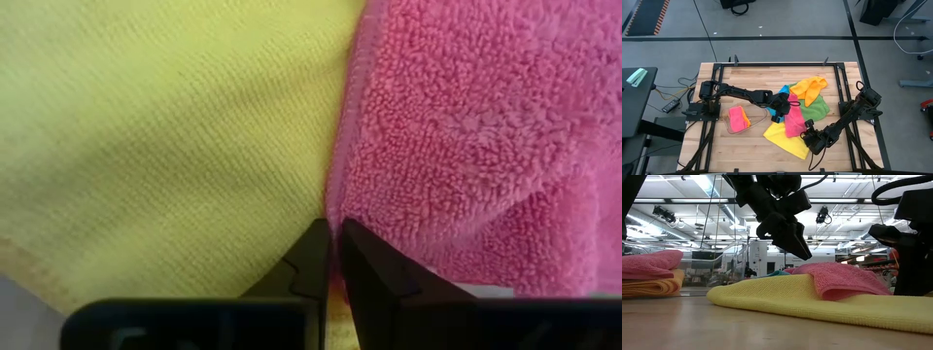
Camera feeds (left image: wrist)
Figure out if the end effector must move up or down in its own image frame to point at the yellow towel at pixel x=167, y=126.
To be aimed dead at the yellow towel at pixel x=167, y=126, I should move in my camera view up.
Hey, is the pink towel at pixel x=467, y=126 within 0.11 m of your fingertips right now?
yes
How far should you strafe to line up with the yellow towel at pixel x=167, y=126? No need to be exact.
To be in line with the yellow towel at pixel x=167, y=126, the fingertips should slide 0.05 m left.
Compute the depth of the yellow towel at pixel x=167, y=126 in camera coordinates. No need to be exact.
The yellow towel at pixel x=167, y=126 sits 0.08 m from the camera.
